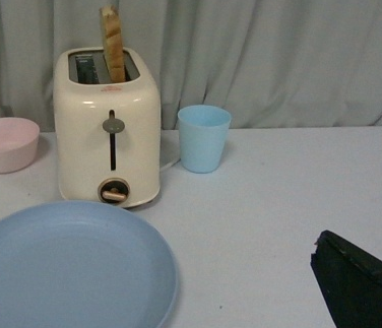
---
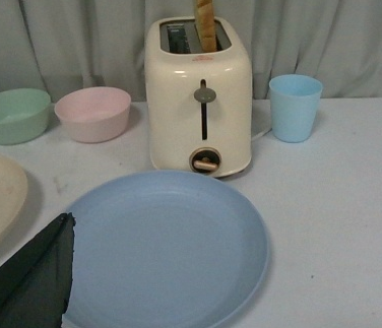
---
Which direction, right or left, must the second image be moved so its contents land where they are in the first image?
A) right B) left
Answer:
B
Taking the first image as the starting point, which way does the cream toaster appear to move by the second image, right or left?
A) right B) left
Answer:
A
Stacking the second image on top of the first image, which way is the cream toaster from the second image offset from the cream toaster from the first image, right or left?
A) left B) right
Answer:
B
